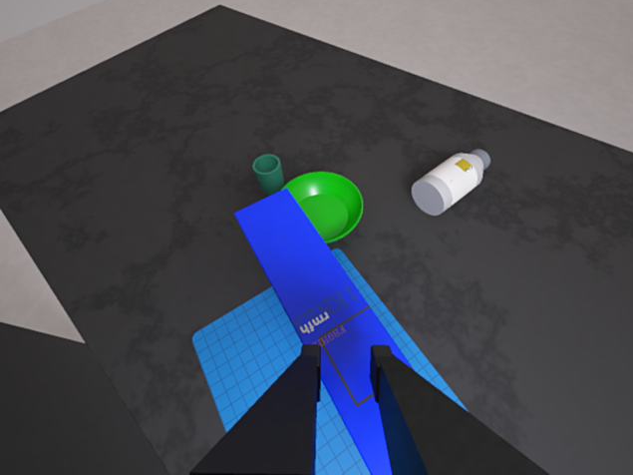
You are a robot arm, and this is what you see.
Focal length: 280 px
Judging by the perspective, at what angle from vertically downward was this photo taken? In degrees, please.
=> 31
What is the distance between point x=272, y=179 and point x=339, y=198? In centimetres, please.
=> 9.5
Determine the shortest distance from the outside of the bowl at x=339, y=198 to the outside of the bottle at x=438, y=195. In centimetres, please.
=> 7.1
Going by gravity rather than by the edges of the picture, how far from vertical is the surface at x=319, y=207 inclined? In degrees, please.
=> 90
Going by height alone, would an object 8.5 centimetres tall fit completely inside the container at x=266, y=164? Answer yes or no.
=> no
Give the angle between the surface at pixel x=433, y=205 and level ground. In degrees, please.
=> 90
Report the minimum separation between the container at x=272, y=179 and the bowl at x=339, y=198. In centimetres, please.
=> 2.0
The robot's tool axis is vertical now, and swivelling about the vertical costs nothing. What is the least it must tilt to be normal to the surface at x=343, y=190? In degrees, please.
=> 54
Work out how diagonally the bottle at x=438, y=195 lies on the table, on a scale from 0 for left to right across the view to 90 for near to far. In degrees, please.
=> 37
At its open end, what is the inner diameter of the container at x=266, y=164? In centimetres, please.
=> 3.2
